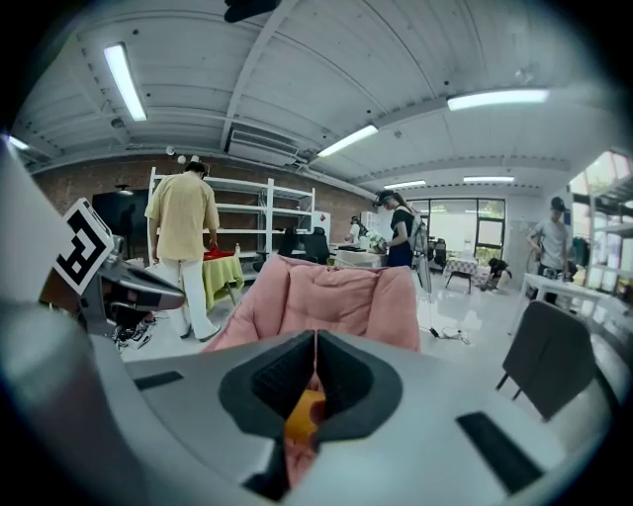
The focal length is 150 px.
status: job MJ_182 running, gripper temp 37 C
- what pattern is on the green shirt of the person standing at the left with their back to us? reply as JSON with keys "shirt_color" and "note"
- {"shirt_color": "yellow", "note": "the shirt is pale yellow, not green, and looks plain"}
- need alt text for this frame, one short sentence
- Fisheye view from a gripper facing a pink padded chair, with people working in a bright room behind it.
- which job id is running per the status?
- The running job is MJ_182.
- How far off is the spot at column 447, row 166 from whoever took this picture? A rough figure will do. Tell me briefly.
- Maybe 2.4 metres.
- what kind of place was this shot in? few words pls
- Indoor workshop or lab space
